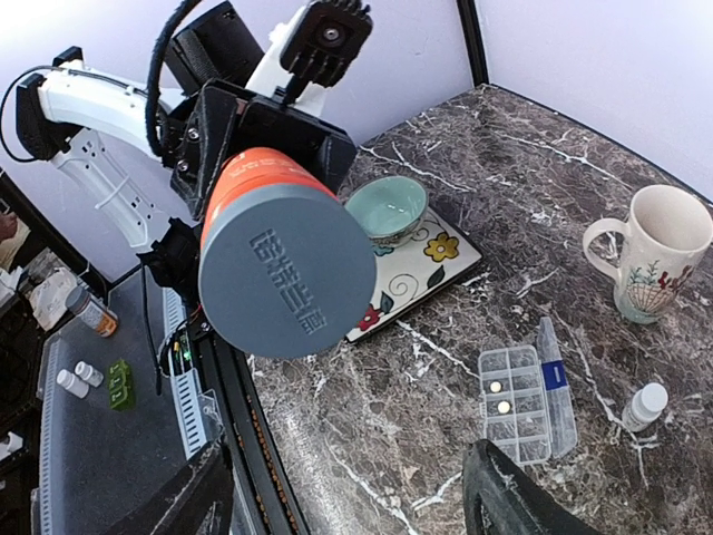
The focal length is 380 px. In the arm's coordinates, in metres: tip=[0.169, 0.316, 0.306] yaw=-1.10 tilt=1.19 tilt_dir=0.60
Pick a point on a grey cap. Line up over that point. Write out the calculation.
Grey cap: at (287, 273)
Spot straight below the gripper: (442, 518)
Offset right in the picture ≈ -0.007 m
Offset up in the picture ≈ 0.043 m
Picture right, in the arm's axes = (cos(yaw), sin(yaw)) = (cos(-1.10), sin(-1.10)) = (0.454, -0.891)
Picture up, in the arm's axes = (-sin(yaw), cos(yaw)) = (0.891, 0.454)
Move = offset right × picture right + offset up × picture up = -0.007 × (0.454, -0.891) + 0.043 × (0.891, 0.454) = (0.035, 0.026) m
Target = tip + move = (0.169, 0.316) + (0.035, 0.026) = (0.204, 0.342) m
Distance to move = √(0.035² + 0.026²) = 0.044 m
Already lined up (within 0.02 m)? 0.044 ≥ 0.02, so no
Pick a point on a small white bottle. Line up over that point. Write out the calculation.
Small white bottle: at (650, 401)
Spot straight below the gripper: (442, 518)
Offset right in the picture ≈ 0.206 m
Offset up in the picture ≈ 0.054 m
Picture right, in the arm's axes = (cos(yaw), sin(yaw)) = (cos(-1.10), sin(-1.10)) = (0.454, -0.891)
Picture up, in the arm's axes = (-sin(yaw), cos(yaw)) = (0.891, 0.454)
Move = offset right × picture right + offset up × picture up = 0.206 × (0.454, -0.891) + 0.054 × (0.891, 0.454) = (0.142, -0.159) m
Target = tip + move = (0.169, 0.316) + (0.142, -0.159) = (0.311, 0.157) m
Distance to move = √(0.142² + (-0.159)²) = 0.213 m
Already lined up (within 0.02 m)? 0.213 ≥ 0.02, so no
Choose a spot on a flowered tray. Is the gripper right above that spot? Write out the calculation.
Flowered tray: at (414, 270)
Spot straight below the gripper: (442, 518)
Offset right in the picture ≈ 0.001 m
Offset up in the picture ≈ 0.307 m
Picture right, in the arm's axes = (cos(yaw), sin(yaw)) = (cos(-1.10), sin(-1.10)) = (0.454, -0.891)
Picture up, in the arm's axes = (-sin(yaw), cos(yaw)) = (0.891, 0.454)
Move = offset right × picture right + offset up × picture up = 0.001 × (0.454, -0.891) + 0.307 × (0.891, 0.454) = (0.274, 0.138) m
Target = tip + move = (0.169, 0.316) + (0.274, 0.138) = (0.443, 0.454) m
Distance to move = √(0.274² + 0.138²) = 0.307 m
Lined up (within 0.02 m)? 0.307 ≥ 0.02, so no
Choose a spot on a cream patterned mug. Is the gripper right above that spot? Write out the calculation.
Cream patterned mug: at (666, 231)
Spot straight below the gripper: (442, 518)
Offset right in the picture ≈ 0.293 m
Offset up in the picture ≈ 0.210 m
Picture right, in the arm's axes = (cos(yaw), sin(yaw)) = (cos(-1.10), sin(-1.10)) = (0.454, -0.891)
Picture up, in the arm's axes = (-sin(yaw), cos(yaw)) = (0.891, 0.454)
Move = offset right × picture right + offset up × picture up = 0.293 × (0.454, -0.891) + 0.210 × (0.891, 0.454) = (0.320, -0.166) m
Target = tip + move = (0.169, 0.316) + (0.320, -0.166) = (0.489, 0.150) m
Distance to move = √(0.320² + (-0.166)²) = 0.360 m
Lined up (within 0.02 m)? 0.360 ≥ 0.02, so no
